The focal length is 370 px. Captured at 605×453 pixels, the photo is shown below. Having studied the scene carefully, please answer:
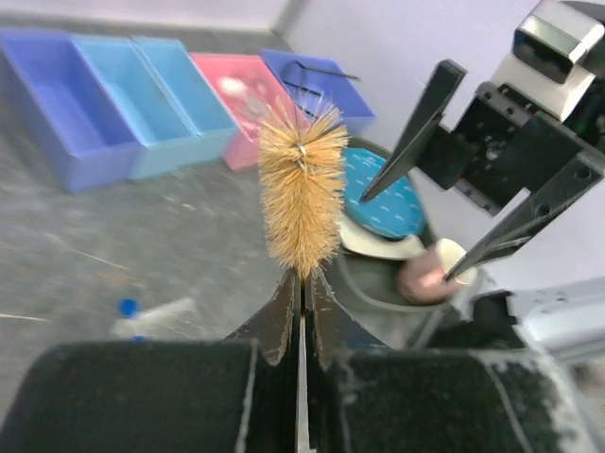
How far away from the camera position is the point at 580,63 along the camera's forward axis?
0.237 metres

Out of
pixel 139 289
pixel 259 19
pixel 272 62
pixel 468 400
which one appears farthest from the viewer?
pixel 259 19

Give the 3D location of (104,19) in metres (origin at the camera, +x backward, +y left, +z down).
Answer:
(-0.593, 0.329, -0.338)

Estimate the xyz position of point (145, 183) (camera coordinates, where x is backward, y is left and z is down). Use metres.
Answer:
(-0.477, 0.210, -0.057)

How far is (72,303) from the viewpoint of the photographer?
362mm

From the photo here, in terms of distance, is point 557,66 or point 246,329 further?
point 557,66

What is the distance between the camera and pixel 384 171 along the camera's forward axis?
1.010 feet

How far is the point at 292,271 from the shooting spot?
13.5 cm

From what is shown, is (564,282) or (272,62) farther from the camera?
(564,282)

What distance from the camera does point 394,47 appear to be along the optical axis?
0.798 metres

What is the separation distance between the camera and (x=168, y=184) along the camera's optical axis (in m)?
0.497

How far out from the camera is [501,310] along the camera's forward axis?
0.539 metres

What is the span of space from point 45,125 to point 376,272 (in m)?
0.497

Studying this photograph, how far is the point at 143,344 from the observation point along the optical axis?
0.035 m

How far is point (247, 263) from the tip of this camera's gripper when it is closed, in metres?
0.365

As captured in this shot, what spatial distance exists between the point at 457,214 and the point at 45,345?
79.4 cm

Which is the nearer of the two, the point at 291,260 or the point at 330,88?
the point at 291,260

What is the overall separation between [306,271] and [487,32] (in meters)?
0.760

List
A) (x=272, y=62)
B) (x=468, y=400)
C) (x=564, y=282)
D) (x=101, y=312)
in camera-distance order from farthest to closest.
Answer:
(x=564, y=282) → (x=272, y=62) → (x=101, y=312) → (x=468, y=400)

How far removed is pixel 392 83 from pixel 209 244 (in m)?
0.582

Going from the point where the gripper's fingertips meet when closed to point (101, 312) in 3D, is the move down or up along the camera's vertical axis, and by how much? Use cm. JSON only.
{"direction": "down", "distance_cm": 6.8}

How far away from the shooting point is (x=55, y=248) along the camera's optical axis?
14.92 inches

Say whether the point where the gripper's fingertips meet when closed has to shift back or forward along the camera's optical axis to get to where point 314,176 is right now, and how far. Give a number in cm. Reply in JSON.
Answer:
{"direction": "back", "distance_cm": 2.8}

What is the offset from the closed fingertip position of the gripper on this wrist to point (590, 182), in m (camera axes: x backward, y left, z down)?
(-0.092, -0.187, -0.048)

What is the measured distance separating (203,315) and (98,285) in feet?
0.381

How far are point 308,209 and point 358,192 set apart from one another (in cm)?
53.1

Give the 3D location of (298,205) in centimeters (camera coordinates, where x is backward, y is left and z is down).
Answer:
(-12.5, 0.3, -0.8)
